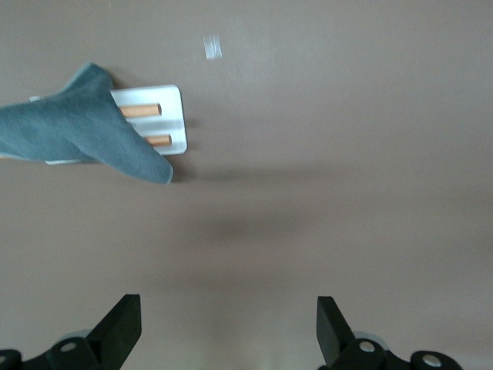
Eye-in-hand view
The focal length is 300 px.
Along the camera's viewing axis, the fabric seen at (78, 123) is 13.8 inches out.
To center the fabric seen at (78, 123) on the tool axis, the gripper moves 7.6 inches to the left and 4.8 inches up.
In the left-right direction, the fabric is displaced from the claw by 7.6 inches to the left.
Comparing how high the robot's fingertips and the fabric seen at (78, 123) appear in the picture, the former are lower.
